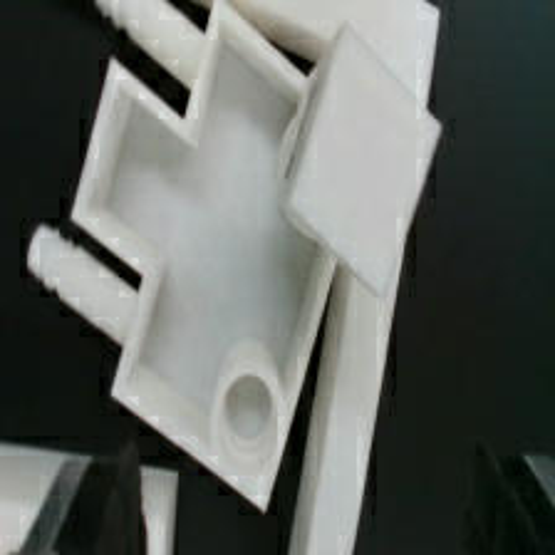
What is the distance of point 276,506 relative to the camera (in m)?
0.201

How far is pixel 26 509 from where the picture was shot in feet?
0.525

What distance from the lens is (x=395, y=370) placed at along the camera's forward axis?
202mm

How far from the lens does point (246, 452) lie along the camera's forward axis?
0.577ft

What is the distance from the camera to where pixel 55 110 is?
0.177m

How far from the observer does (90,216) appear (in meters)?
0.158

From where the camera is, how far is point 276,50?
0.579ft

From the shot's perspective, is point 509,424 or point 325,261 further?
point 509,424

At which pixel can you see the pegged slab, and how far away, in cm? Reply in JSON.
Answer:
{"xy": [365, 159], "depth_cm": 10.3}

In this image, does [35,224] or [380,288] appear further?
[35,224]

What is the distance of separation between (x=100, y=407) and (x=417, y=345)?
6.23 inches

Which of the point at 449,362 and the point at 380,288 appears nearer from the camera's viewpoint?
the point at 380,288

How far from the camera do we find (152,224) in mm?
184

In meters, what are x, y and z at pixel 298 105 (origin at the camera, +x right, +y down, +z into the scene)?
(0.007, -0.040, 0.168)

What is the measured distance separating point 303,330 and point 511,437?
0.125 metres

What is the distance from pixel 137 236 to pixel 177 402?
47 mm

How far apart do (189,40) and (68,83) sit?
0.059m

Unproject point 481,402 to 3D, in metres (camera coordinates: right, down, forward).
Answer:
(0.106, 0.038, 0.207)
